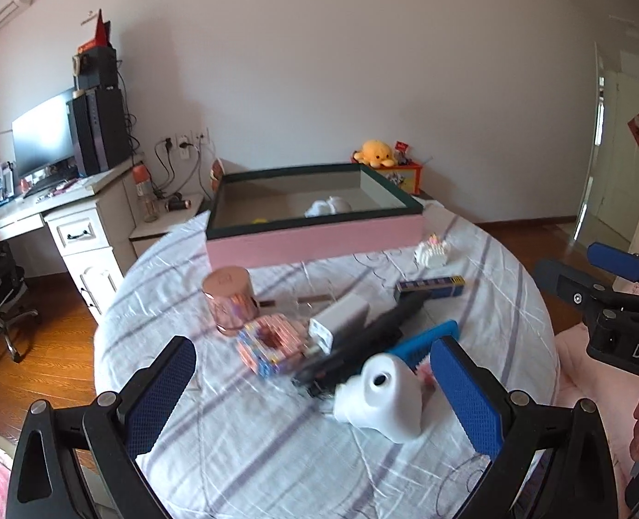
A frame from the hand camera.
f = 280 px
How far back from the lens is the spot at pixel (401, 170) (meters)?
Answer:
1.335 m
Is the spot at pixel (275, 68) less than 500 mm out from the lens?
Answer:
no
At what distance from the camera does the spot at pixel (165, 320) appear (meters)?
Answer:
0.261 m
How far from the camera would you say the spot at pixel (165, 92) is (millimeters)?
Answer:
1071 mm
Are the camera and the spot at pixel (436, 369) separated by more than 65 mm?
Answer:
yes
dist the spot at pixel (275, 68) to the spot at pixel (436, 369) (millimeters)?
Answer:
1449 mm
